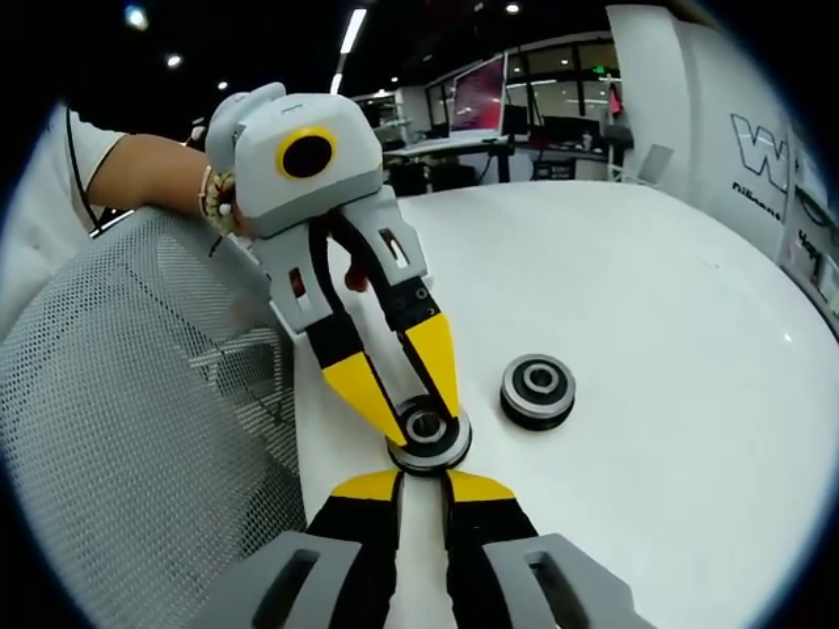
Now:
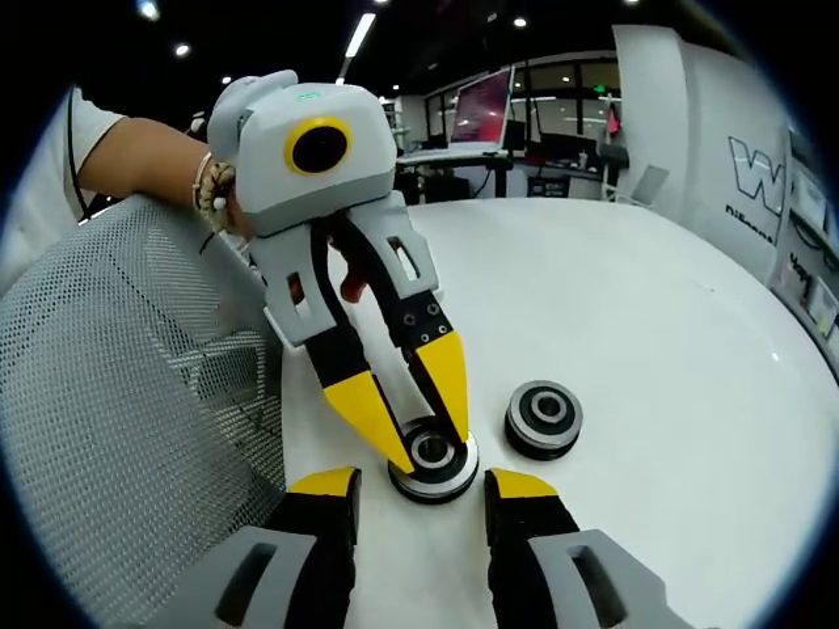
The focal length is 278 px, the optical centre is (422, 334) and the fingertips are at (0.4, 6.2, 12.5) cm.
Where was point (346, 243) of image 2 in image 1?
[345, 237]
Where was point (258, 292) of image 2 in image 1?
[266, 289]
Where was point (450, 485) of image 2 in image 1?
[443, 458]
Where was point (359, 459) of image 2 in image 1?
[361, 435]
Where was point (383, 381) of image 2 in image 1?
[380, 363]
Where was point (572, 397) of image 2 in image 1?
[564, 369]
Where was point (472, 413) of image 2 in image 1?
[464, 389]
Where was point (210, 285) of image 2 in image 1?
[222, 284]
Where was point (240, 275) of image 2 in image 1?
[251, 274]
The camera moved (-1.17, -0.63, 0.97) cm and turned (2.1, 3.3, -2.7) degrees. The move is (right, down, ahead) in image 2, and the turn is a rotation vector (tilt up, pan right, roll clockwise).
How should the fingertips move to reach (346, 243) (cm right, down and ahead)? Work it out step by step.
Same point in image 1: (345, 237)
Lens distortion: too large to triangulate
Depth: about 13.5 cm
Right of the camera: about -4.0 cm
Down from the camera: about -4.7 cm
From the fingertips = (right, down, depth) - fingertips = (-4.0, -4.7, 13.5) - (0.4, 6.2, 12.5) = (-4.4, -10.9, 1.0) cm
Between the fingers? no
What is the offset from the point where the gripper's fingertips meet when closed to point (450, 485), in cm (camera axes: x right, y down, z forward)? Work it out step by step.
Same point in image 1: (443, 458)
Lens distortion: noticeable, but triangulation still works here
Without the rotation = (443, 458) rotated by (-2.1, -3.3, 2.7) degrees = (421, 471)
Parallax in x = 421 - 450 = -29 px
Pixels from centre = 421 - 422 = -1 px
Depth = (focal length * move right - pixels from centre * move ahead) / parallax = (278 * (-1.17) - (-1) * 0.97) / (-29) = (-325.26 - (-0.97)) / (-29) = -324.29 / (-29) = 11.2 cm
Right of the camera: about 1.3 cm
Down from the camera: about 6.9 cm
From the fingertips = (right, down, depth) - fingertips = (1.3, 6.9, 11.2) - (0.4, 6.2, 12.5) = (0.9, 0.7, -1.3) cm
Between the fingers? yes
